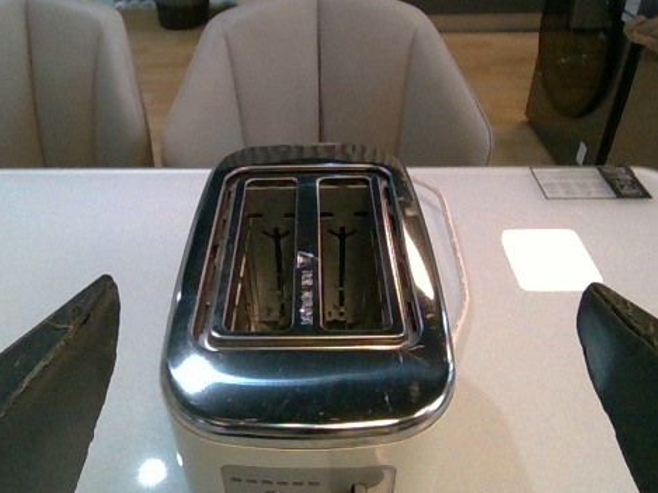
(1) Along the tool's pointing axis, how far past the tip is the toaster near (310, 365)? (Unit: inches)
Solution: 4.5
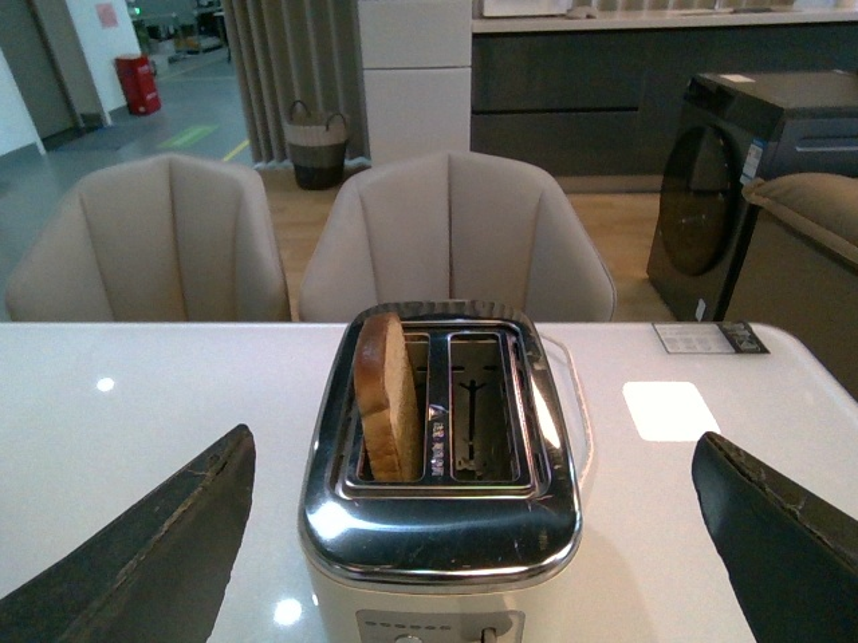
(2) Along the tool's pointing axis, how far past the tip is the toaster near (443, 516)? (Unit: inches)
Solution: 4.3
